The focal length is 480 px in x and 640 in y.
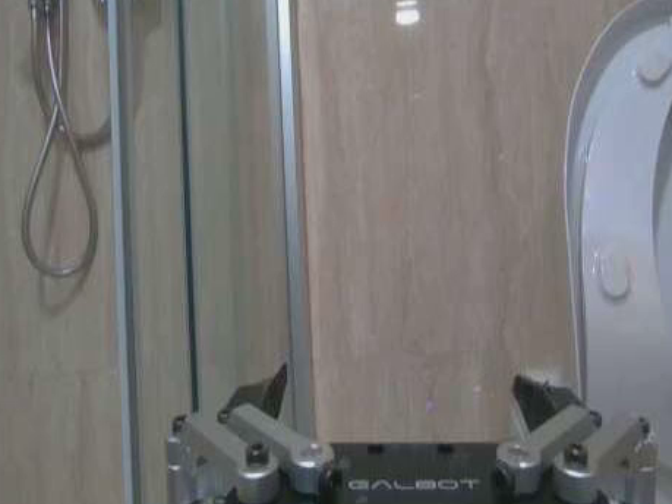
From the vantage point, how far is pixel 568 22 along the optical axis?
2.753ft

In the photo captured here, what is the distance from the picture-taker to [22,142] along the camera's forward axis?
1.074 metres

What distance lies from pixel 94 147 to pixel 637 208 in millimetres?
993

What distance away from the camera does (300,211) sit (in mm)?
921

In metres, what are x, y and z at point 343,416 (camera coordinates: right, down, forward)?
(0.014, 0.230, 0.890)

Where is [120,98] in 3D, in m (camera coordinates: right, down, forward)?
(-0.207, -0.111, 0.478)

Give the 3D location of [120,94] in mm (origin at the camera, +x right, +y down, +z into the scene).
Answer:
(-208, -115, 479)

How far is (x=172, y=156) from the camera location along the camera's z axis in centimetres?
51.7

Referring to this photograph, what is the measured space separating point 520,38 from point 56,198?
0.974m

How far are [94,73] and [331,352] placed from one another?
65.6cm

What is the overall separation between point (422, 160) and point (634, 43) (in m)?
0.388

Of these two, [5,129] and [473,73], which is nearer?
[473,73]

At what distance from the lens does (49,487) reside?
40.74 inches

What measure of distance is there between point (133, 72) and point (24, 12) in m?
0.788

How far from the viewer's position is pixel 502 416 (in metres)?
0.839

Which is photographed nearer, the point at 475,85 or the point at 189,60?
the point at 189,60

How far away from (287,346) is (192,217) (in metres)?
0.393

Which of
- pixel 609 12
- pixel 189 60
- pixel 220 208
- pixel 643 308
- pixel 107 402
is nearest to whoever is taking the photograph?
pixel 643 308

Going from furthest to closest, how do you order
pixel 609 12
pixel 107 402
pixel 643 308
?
pixel 107 402
pixel 609 12
pixel 643 308

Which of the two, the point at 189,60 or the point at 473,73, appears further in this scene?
the point at 473,73

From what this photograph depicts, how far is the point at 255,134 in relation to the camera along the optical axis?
2.684 ft

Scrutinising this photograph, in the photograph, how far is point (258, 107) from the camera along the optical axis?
0.837 meters

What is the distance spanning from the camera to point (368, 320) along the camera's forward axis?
891 mm
